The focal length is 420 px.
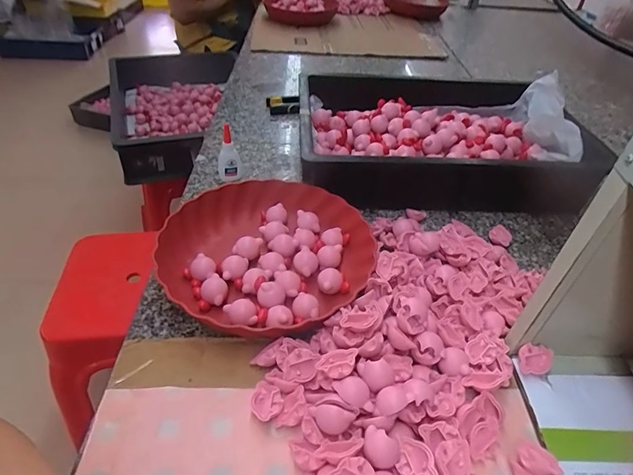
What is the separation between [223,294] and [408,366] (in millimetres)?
203

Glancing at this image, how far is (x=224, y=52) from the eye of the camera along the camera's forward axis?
1.389 m

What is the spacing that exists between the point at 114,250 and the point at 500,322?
0.738 m

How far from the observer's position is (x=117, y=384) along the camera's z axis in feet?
1.234

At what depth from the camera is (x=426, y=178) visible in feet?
1.838

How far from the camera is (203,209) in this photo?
0.519 meters

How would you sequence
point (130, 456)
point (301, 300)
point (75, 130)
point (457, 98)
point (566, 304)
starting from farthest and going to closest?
point (75, 130) → point (457, 98) → point (301, 300) → point (566, 304) → point (130, 456)

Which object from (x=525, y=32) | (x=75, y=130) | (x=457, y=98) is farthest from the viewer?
(x=75, y=130)

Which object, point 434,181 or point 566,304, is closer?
point 566,304

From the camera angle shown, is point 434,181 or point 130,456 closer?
point 130,456

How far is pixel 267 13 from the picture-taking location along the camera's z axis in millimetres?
1213

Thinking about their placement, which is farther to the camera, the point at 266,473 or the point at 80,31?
the point at 80,31

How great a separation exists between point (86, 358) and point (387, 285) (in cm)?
57.2

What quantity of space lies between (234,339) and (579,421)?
12.64 inches

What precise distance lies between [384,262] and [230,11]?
1.180 meters

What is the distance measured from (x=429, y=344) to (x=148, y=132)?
1.034 meters

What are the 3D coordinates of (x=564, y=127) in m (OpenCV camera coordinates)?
(0.365, -0.162, 0.617)

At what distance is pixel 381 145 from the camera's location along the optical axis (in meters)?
0.612

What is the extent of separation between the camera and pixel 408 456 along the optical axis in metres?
0.326

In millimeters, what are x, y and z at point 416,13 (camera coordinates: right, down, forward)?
(316, -711, 1331)

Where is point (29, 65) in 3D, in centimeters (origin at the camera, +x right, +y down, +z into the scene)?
(-126.7, -75.9, 185.3)

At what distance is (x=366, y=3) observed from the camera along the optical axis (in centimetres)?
132.0

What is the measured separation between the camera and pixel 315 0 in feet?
4.003
